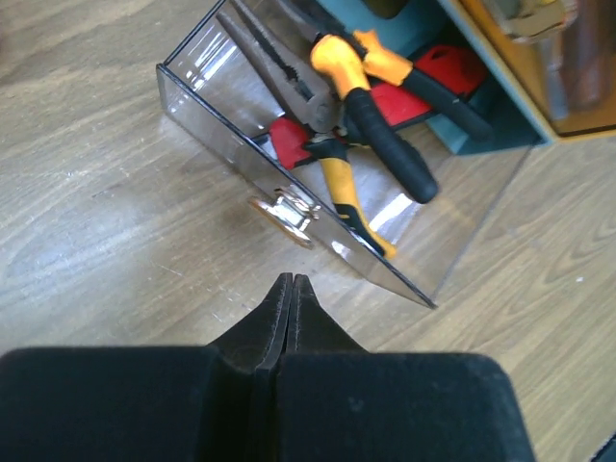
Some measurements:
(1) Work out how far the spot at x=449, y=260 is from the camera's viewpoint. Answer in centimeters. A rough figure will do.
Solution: Approx. 21 centimeters
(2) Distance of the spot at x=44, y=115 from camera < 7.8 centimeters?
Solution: No
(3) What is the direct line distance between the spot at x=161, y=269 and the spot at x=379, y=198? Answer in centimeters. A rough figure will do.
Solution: Approx. 14 centimeters
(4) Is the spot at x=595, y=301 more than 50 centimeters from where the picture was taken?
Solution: No
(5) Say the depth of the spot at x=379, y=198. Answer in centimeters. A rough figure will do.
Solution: Approx. 25 centimeters
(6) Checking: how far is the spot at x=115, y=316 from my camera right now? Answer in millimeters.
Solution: Approx. 196 millimeters
